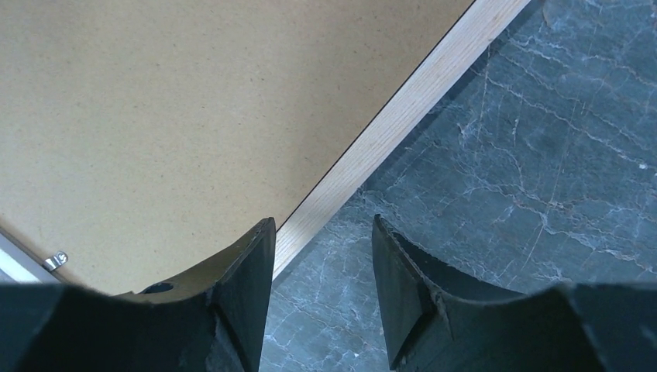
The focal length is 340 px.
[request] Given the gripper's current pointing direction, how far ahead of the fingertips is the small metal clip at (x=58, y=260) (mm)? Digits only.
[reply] 18
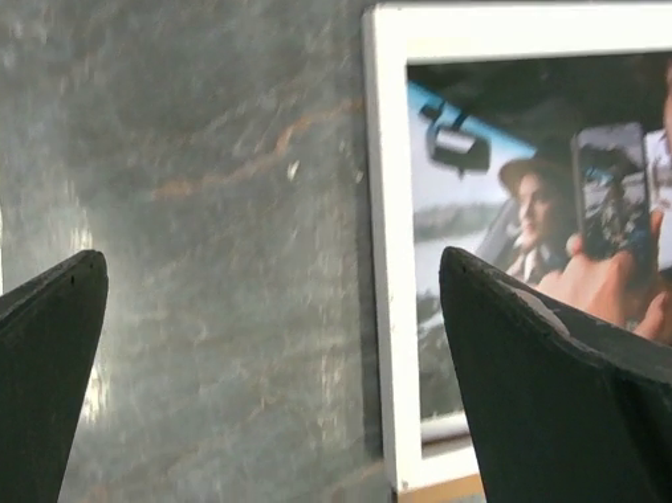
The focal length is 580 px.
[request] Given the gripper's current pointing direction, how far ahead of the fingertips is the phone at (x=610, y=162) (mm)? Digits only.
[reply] 222
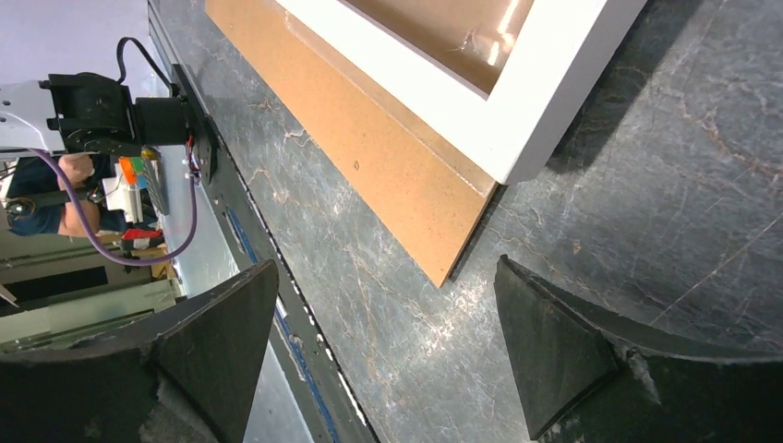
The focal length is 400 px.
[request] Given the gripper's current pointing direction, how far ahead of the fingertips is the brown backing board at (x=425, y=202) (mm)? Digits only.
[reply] 50
